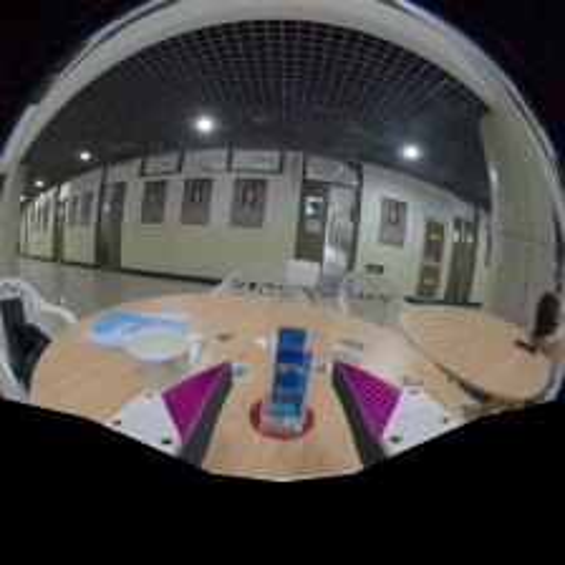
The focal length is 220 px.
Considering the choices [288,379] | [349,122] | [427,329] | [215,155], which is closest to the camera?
[288,379]

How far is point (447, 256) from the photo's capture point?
3902 mm

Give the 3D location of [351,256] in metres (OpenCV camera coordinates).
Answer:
(1.289, -0.477, 3.966)

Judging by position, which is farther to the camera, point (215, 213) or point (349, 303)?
point (215, 213)

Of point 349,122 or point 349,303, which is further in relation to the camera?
point 349,122

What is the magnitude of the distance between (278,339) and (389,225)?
4286 mm

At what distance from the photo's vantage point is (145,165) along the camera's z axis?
350.5 centimetres

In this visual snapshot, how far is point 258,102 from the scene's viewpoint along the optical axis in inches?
72.53

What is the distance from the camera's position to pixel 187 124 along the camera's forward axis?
89.91 inches

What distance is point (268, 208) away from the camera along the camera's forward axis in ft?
12.254

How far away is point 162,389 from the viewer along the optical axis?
0.708 ft

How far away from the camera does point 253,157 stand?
352.5cm

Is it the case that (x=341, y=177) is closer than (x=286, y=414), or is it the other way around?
(x=286, y=414)

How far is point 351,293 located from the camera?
5.476 ft

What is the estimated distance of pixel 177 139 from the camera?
2.776m

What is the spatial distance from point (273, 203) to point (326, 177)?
1.086 meters

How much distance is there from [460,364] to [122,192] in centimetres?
560.4

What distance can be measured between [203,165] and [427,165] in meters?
4.040

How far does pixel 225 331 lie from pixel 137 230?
4572 millimetres

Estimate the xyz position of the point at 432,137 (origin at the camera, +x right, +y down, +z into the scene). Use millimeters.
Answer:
(1904, -1831, 1806)

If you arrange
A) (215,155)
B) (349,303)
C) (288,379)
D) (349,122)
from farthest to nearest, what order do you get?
(215,155), (349,122), (349,303), (288,379)

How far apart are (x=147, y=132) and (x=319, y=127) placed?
8.421 ft

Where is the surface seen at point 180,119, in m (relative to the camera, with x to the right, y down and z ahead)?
(-1.368, -2.163, 2.089)
